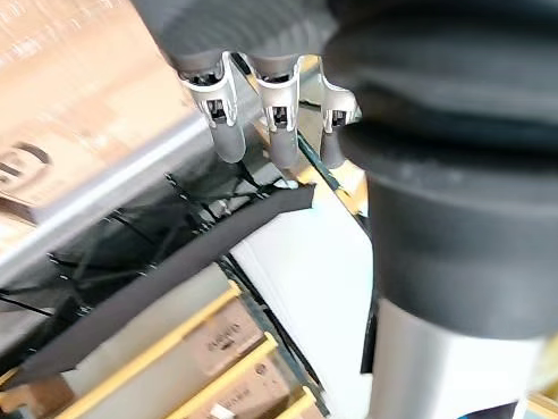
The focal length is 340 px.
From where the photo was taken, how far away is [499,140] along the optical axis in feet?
0.192

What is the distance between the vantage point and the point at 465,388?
0.086 metres

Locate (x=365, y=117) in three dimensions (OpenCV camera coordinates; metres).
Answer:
(0.017, -0.018, 0.065)

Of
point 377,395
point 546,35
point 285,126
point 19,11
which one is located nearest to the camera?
point 546,35

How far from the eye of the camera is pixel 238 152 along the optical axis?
17.8 cm

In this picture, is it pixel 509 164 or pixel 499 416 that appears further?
pixel 499 416

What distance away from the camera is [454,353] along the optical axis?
0.267ft

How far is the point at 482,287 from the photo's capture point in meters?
0.072

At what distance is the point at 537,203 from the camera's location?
0.058m

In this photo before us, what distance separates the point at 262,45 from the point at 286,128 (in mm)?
81

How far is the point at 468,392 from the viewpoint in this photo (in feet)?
0.283

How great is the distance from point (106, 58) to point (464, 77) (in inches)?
14.36

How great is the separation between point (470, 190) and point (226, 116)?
0.109 meters

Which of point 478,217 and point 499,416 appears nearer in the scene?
point 478,217

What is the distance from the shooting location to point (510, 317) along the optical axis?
7.4cm

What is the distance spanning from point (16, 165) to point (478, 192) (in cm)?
48.4

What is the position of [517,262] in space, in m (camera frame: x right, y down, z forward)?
(0.051, 0.011, 0.067)

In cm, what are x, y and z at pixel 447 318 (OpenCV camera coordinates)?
(4.1, 2.6, 7.8)

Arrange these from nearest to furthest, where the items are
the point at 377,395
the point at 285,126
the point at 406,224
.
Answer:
the point at 406,224 < the point at 377,395 < the point at 285,126

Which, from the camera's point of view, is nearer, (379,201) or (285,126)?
(379,201)

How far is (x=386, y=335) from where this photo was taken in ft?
0.312

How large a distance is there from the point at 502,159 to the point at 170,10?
73mm

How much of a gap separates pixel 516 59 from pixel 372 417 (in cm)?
11.1
